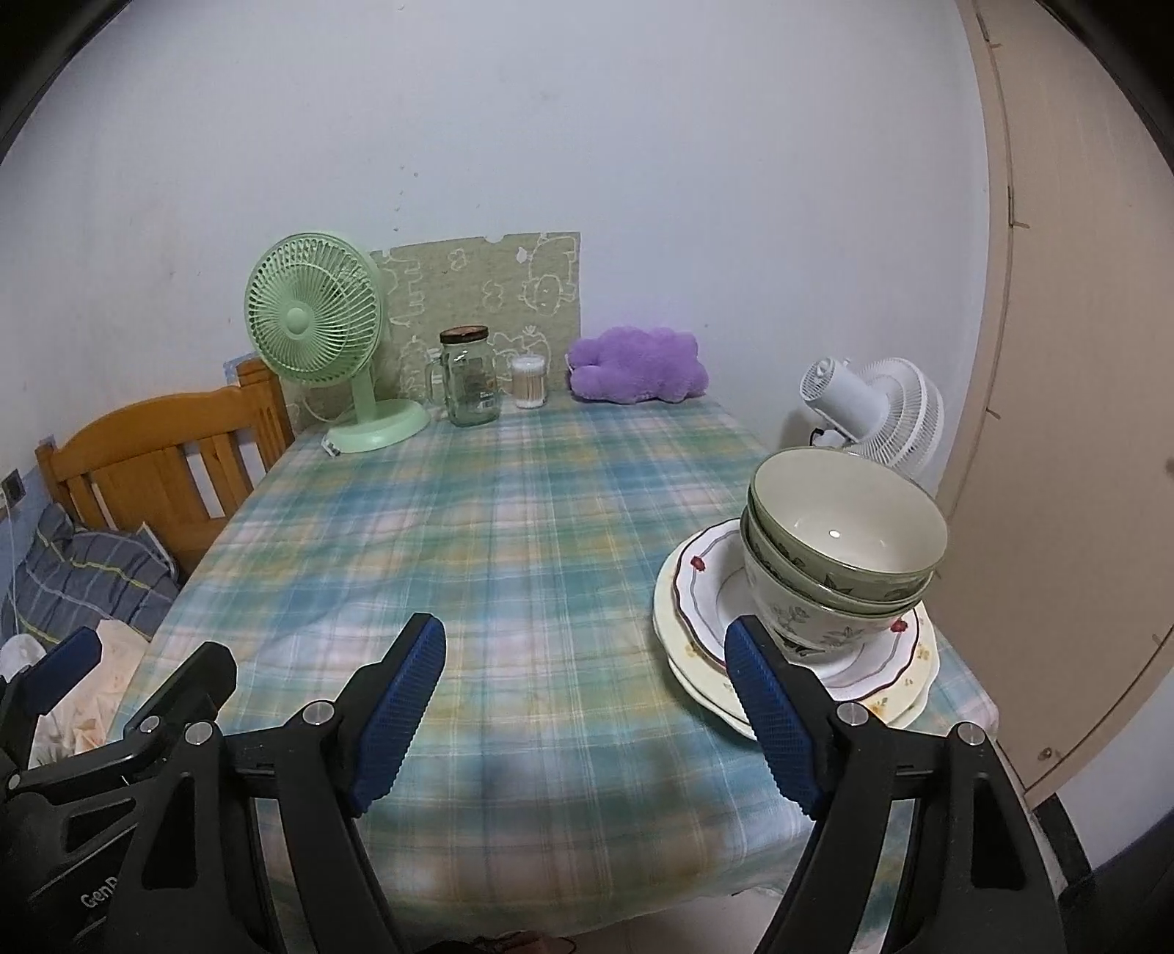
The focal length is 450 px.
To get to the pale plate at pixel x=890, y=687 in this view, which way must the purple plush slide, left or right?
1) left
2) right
2
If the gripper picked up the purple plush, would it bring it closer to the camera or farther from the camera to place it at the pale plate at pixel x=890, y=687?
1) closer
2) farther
1
